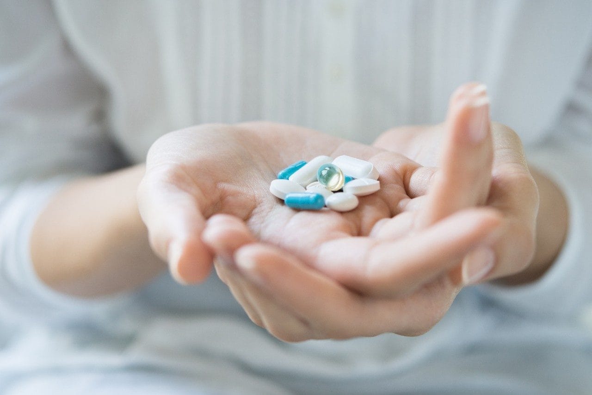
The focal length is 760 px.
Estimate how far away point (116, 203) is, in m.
0.371
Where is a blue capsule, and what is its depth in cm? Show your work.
Position in the image: (305, 201)
Endpoints: (283, 200), (324, 202)
Size in the image = √((324 - 283)² + (202 - 200)²) = 41 px
Real size ≈ 1.5 cm
Distance from the camera = focal length · real size / size in the image = 760 · 1.5 / 41 = 27.8 cm
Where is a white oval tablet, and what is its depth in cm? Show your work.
Position in the image: (355, 167)
Endpoints: (333, 159), (378, 175)
Size in the image = √((378 - 333)² + (175 - 159)²) = 48 px
Real size ≈ 1.9 cm
Distance from the camera = focal length · real size / size in the image = 760 · 1.9 / 48 = 30.1 cm
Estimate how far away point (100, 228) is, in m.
0.373
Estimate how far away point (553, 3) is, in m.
0.383
